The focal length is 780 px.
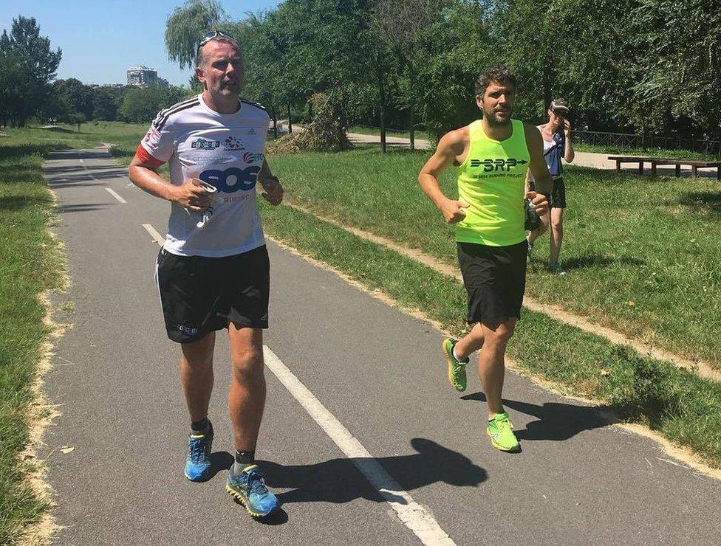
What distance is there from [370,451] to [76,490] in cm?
158

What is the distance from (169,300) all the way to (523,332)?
12.3 ft

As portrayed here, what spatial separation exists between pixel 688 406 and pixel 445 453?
1.67 meters

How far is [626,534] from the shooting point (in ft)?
11.4

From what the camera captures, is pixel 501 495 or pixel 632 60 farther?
pixel 632 60

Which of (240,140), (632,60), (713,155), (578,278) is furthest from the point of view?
(713,155)

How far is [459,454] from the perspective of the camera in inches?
174

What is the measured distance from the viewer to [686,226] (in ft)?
39.3

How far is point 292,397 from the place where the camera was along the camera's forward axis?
541 cm

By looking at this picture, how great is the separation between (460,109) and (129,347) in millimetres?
29339

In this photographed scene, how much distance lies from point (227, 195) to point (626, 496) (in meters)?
2.46

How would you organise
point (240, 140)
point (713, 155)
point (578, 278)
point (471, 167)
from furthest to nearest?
point (713, 155)
point (578, 278)
point (471, 167)
point (240, 140)

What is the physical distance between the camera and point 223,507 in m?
3.76

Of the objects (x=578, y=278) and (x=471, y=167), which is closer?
(x=471, y=167)

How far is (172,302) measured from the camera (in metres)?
3.82

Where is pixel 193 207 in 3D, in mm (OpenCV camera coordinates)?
(-765, -299, 3561)

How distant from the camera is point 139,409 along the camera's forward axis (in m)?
5.16

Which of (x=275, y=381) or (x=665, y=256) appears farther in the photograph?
(x=665, y=256)

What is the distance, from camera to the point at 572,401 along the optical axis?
528 cm

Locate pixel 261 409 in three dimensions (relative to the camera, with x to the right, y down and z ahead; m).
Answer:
(-0.48, 0.67, 3.79)

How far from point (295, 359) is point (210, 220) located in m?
2.77

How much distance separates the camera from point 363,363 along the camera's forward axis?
20.4ft

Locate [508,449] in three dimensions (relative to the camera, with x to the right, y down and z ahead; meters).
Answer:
(0.84, 1.01, 4.44)
